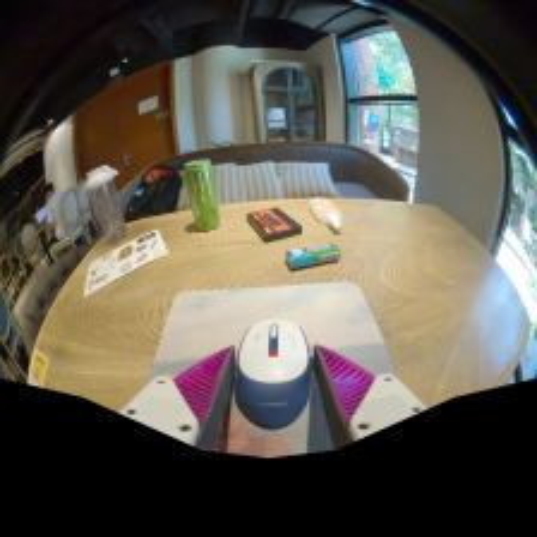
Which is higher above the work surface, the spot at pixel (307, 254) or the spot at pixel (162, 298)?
spot at pixel (307, 254)
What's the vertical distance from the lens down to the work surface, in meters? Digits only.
0.201
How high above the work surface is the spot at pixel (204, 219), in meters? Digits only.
0.029
